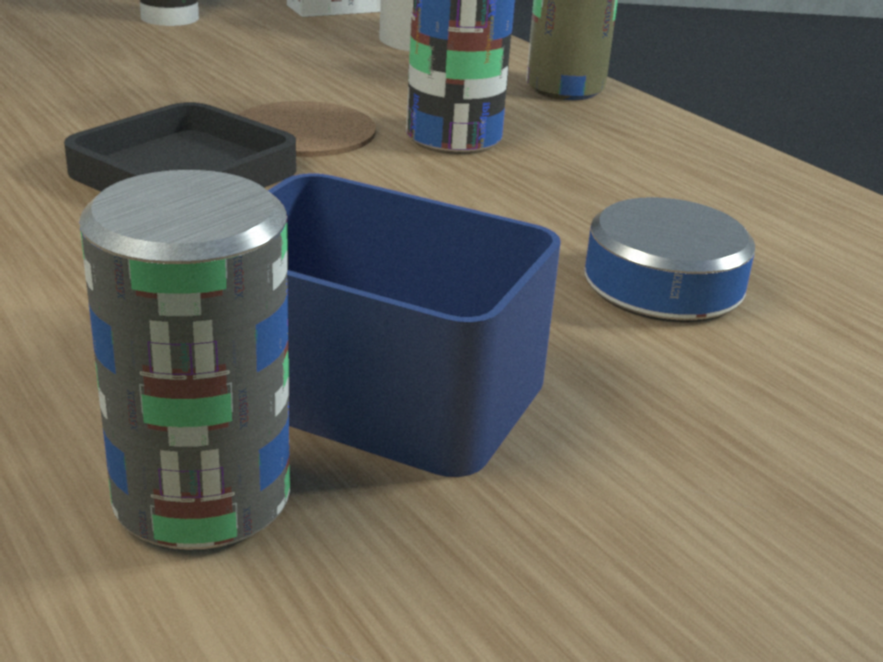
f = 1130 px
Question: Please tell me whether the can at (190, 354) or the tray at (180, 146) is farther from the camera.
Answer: the tray

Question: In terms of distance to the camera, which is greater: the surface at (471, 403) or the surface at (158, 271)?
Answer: the surface at (471, 403)

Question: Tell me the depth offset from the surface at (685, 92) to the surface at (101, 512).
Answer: -96.9in

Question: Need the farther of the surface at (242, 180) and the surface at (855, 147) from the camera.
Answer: the surface at (855, 147)

